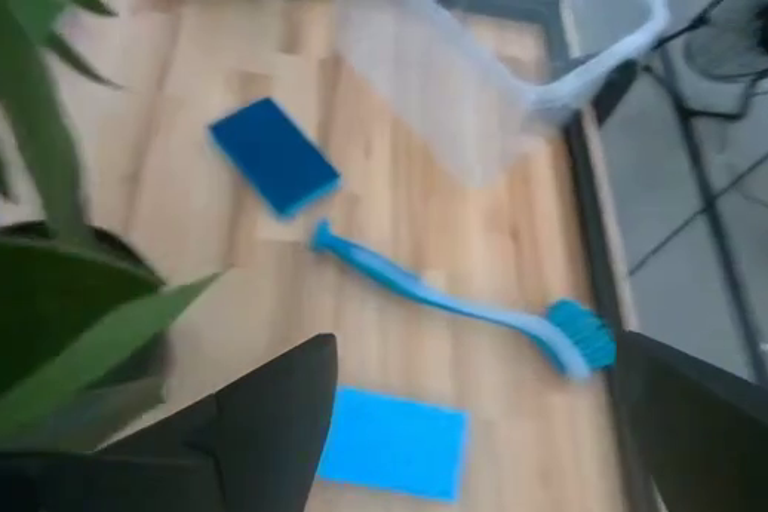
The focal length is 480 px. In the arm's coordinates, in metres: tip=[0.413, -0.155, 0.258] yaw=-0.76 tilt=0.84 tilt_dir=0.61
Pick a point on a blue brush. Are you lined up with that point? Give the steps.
Blue brush: pixel (568, 333)
Going straight down, the gripper lands at: (371, 453)
Gap right in the image ~ 0.149 m
Gap up in the image ~ 0.092 m
Image right, in the arm's axes = (cos(yaw), sin(yaw)) = (cos(-0.76), sin(-0.76)) = (0.725, -0.689)
Image up, in the arm's axes = (-sin(yaw), cos(yaw)) = (0.689, 0.725)
Move = gap right * image right + gap up * image up = 0.149 * (0.725, -0.689) + 0.092 * (0.689, 0.725) = (0.171, -0.036) m
New position = tip + move = (0.413, -0.155) + (0.171, -0.036) = (0.584, -0.191) m
Distance to move = sqrt(0.171**2 + (-0.036)**2) = 0.175 m
Lined up (within 0.02 m)? 0.175 >= 0.02, so no
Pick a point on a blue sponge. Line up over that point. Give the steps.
Blue sponge: pixel (282, 163)
Going straight down, the gripper lands at: (371, 453)
Gap right in the image ~ -0.090 m
Gap up in the image ~ 0.229 m
Image right, in the arm's axes = (cos(yaw), sin(yaw)) = (cos(-0.76), sin(-0.76)) = (0.725, -0.689)
Image up, in the arm's axes = (-sin(yaw), cos(yaw)) = (0.689, 0.725)
Move = gap right * image right + gap up * image up = -0.090 * (0.725, -0.689) + 0.229 * (0.689, 0.725) = (0.093, 0.228) m
New position = tip + move = (0.413, -0.155) + (0.093, 0.228) = (0.506, 0.073) m
Distance to move = sqrt(0.093**2 + 0.228**2) = 0.246 m
Lined up before the move (within 0.02 m)? 0.246 >= 0.02, so no
